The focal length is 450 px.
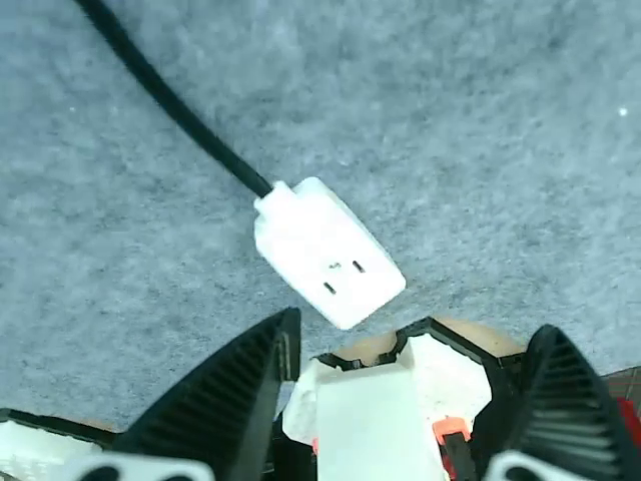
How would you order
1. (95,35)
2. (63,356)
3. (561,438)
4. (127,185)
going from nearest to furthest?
(561,438), (95,35), (127,185), (63,356)

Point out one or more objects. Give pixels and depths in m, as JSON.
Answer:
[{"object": "outlet socket", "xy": [329, 268], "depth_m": 0.164}]

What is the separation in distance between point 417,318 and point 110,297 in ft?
0.41

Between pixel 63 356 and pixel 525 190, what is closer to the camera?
pixel 525 190

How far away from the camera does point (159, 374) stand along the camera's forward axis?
216mm

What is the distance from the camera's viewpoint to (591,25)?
119mm

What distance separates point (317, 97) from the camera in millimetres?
129

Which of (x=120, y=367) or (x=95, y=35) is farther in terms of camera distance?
(x=120, y=367)

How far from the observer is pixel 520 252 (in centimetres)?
17.1

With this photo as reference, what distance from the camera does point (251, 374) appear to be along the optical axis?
0.10 meters

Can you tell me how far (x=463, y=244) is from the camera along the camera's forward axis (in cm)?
16.9

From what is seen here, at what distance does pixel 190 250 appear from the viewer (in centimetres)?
16.3

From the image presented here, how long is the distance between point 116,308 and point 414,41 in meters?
0.15

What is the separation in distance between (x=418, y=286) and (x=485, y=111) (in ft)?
0.25

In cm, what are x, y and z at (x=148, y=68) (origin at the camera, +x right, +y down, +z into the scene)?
(-5.0, -4.6, 12.2)

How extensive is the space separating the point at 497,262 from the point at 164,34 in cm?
13.6

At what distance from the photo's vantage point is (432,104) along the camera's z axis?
0.13 metres

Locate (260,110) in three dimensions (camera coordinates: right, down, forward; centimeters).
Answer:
(-2.1, -3.8, 13.1)
